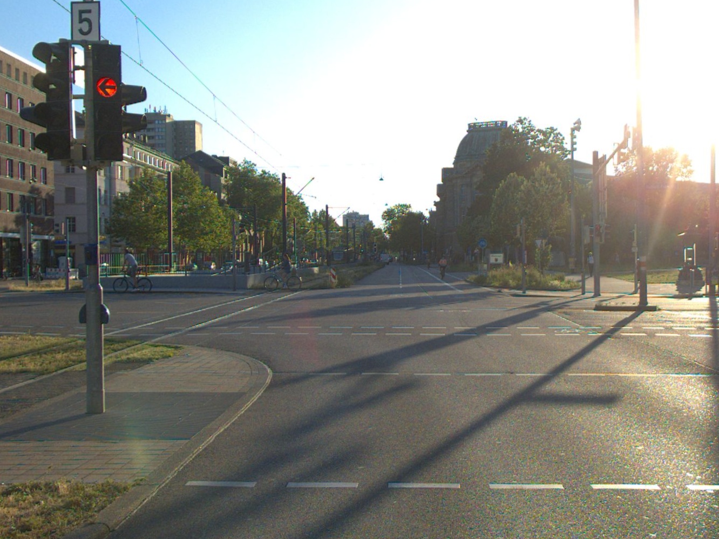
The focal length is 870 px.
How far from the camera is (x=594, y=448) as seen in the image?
703cm

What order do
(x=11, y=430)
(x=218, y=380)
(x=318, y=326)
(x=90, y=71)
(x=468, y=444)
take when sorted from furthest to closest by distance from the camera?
(x=318, y=326) > (x=218, y=380) > (x=90, y=71) > (x=11, y=430) > (x=468, y=444)

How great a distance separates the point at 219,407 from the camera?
918cm

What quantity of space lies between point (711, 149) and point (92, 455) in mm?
42259

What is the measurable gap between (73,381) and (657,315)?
1652 cm

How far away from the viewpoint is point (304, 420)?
8453mm

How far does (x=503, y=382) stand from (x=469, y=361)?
7.90 feet

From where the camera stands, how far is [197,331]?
19.5m

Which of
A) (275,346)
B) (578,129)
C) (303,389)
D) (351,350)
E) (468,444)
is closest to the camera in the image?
(468,444)

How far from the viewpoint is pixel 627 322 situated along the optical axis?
20.6 m

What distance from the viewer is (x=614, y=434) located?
299 inches

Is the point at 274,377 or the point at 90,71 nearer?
the point at 90,71

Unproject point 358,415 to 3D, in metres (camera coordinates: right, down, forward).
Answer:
(0.00, 1.37, 8.65)

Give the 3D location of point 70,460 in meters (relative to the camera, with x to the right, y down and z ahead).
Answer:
(-2.20, 1.39, 6.90)

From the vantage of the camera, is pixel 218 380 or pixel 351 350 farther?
pixel 351 350

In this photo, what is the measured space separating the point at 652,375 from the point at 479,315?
12.1 meters

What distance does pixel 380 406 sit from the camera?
30.4 ft

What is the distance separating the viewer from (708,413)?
869cm

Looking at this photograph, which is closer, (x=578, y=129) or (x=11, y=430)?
(x=11, y=430)

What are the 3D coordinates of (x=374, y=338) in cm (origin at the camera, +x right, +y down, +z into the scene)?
(30, 129, 1730)

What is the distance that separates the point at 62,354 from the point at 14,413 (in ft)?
20.5

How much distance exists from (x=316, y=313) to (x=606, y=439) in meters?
17.9

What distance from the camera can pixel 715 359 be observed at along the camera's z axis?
43.7 feet
